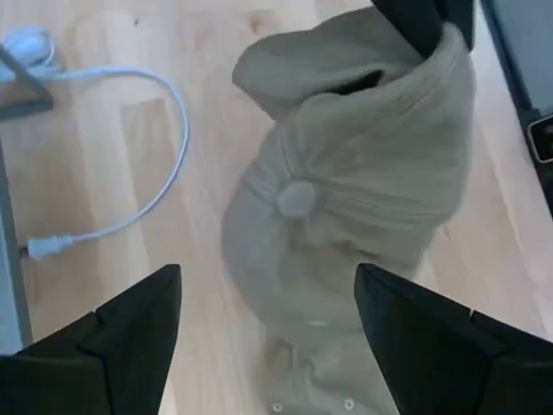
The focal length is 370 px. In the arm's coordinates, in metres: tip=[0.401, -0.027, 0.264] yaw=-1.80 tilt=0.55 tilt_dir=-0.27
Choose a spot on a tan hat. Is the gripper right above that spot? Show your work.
Tan hat: pixel (350, 189)
Where the gripper would land: (237, 285)
Offset right in the image ~ 0.036 m
Offset up in the image ~ 0.034 m
Image right, in the arm's axes = (cos(yaw), sin(yaw)) = (cos(-1.80), sin(-1.80)) = (-0.227, -0.974)
Image up, in the arm's axes = (-sin(yaw), cos(yaw)) = (0.974, -0.227)
Move = offset right * image right + offset up * image up = 0.036 * (-0.227, -0.974) + 0.034 * (0.974, -0.227) = (0.025, -0.043) m
Target = tip + move = (0.401, -0.027) + (0.025, -0.043) = (0.426, -0.070) m
Distance to move = sqrt(0.025**2 + (-0.043)**2) = 0.050 m
Lined up (within 0.02 m)? 0.050 >= 0.02, so no
